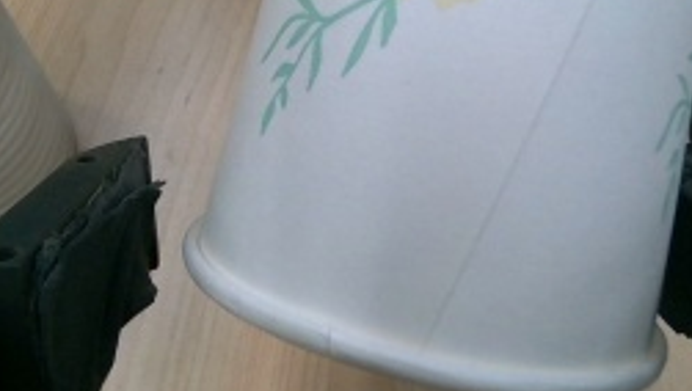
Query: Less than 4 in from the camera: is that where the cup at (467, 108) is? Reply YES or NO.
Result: YES.
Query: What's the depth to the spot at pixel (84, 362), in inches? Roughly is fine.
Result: 3 in.
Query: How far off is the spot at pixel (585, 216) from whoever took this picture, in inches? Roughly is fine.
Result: 3 in.
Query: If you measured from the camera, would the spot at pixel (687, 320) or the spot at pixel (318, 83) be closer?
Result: The spot at pixel (318, 83).
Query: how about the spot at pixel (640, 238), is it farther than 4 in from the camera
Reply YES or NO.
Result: NO.
